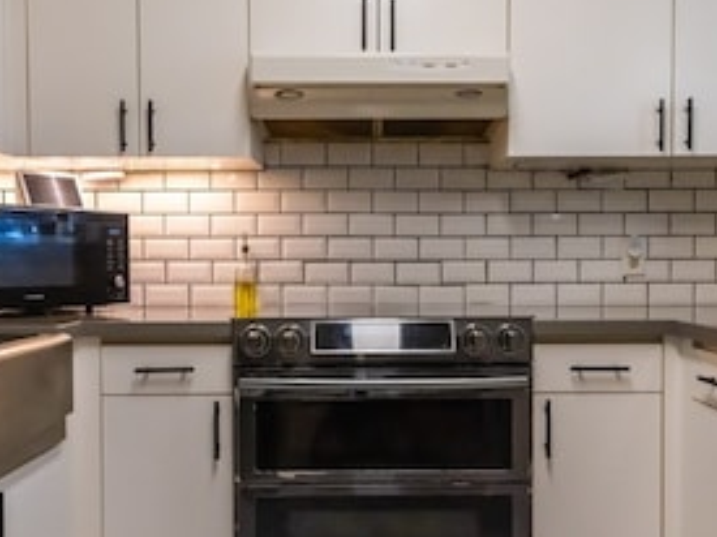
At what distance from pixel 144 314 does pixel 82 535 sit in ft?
2.29

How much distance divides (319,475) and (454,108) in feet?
3.66

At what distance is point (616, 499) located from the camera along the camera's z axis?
89.3 inches

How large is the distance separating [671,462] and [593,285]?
2.35 ft

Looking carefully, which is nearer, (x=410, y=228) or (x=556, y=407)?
(x=556, y=407)

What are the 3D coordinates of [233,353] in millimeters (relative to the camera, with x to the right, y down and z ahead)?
(-336, 229, 2217)

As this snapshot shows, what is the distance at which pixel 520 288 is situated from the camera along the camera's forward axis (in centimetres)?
279

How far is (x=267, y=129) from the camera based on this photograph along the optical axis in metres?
2.66

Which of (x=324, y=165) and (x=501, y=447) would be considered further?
(x=324, y=165)

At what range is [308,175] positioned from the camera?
9.14ft

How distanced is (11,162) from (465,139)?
1.45 m

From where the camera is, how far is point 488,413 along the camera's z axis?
7.17 feet

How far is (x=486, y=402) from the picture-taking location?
7.17 feet

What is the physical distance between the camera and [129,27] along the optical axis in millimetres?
2494

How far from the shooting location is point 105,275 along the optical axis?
250 cm

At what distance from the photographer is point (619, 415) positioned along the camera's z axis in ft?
7.44

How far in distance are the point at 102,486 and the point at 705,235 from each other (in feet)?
6.79

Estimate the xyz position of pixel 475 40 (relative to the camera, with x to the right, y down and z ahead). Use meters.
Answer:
(0.35, -0.68, 2.49)

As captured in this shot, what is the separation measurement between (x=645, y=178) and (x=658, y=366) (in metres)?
0.80

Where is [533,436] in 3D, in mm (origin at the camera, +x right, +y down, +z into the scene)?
(474, 459, 2239)

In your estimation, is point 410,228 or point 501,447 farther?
point 410,228
